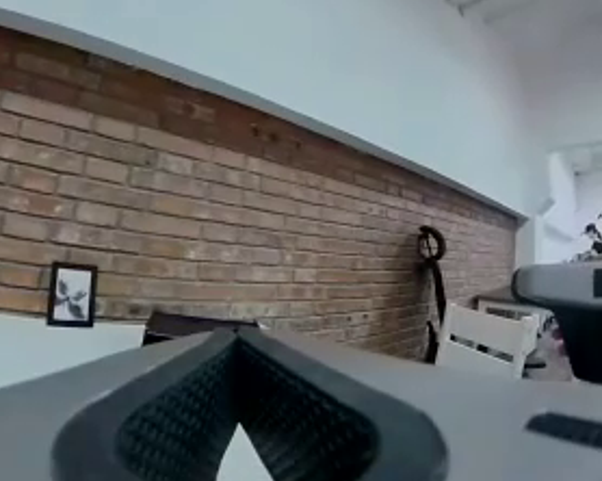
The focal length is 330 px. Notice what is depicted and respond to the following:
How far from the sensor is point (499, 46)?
276.0cm

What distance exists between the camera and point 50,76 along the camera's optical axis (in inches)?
23.17

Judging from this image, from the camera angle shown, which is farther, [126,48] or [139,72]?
[139,72]

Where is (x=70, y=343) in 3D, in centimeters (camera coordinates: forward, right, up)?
(58.6, -46.4, -24.2)

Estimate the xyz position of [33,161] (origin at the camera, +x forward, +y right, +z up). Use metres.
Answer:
(0.597, -0.631, 0.161)

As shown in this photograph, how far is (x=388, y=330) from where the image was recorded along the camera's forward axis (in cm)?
160.5

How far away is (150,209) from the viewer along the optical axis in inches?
32.07

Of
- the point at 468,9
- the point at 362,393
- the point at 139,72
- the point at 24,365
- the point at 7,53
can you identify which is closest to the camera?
the point at 362,393

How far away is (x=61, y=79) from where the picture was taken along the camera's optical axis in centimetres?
60.8

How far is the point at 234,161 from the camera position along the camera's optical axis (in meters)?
0.984

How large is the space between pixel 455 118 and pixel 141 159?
5.803ft

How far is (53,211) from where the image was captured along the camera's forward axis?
64.4 centimetres

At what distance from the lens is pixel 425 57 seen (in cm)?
158.6

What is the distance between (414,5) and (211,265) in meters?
1.777

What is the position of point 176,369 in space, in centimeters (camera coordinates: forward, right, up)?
(8.7, -3.3, -3.7)

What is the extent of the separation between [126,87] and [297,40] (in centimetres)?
58.7

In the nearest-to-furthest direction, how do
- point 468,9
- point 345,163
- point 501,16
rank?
point 345,163
point 468,9
point 501,16

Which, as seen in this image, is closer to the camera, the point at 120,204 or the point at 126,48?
the point at 126,48

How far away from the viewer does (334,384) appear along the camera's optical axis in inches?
3.30

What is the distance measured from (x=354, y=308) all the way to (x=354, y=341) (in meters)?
0.142

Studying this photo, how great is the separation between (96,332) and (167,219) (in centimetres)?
34.7

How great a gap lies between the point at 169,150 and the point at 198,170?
0.338ft
